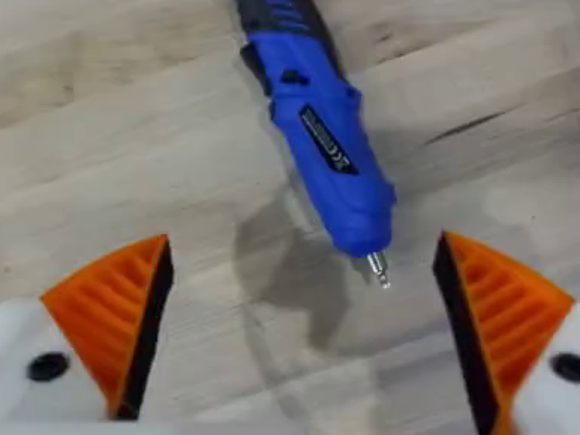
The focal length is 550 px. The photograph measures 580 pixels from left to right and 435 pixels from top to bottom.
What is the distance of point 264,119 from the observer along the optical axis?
1.211ft

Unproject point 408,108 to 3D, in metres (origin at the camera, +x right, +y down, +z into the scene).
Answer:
(0.078, -0.072, 0.363)

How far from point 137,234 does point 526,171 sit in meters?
0.262

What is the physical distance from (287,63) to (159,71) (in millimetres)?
98

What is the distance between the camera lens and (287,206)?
36.7 cm

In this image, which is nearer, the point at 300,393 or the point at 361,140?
the point at 361,140

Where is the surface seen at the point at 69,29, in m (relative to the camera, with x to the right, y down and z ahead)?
(-0.152, -0.130, 0.380)

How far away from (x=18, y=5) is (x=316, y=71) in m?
0.220

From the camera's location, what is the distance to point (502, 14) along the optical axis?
1.179ft

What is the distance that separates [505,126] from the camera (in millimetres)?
358

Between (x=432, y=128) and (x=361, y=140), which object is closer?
(x=361, y=140)

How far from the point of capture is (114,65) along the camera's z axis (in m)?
0.377

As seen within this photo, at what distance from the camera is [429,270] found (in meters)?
0.359

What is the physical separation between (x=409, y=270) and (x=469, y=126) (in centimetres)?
10.3

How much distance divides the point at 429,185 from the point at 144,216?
19.2 cm

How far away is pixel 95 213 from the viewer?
376mm

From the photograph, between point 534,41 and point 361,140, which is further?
point 534,41

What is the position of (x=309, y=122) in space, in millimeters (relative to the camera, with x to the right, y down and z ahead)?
(11, -56, 324)

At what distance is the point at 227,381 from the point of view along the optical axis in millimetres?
368

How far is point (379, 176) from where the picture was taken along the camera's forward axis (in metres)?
0.329

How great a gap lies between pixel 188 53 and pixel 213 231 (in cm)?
12.3
